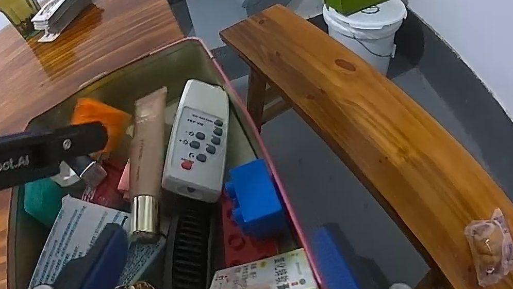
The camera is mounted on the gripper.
Based on this photo, what's the distance between the white remote at pixel (199, 141) and the cream tube at pixel (147, 154), in centimetres?
3.5
To pick up the cream tube, how wide is it across, in centimetres?
2.3
So which is further, the cream tube or the wooden bench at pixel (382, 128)?
wooden bench
Quick one: depth of the white remote, in centimetres?
20.8
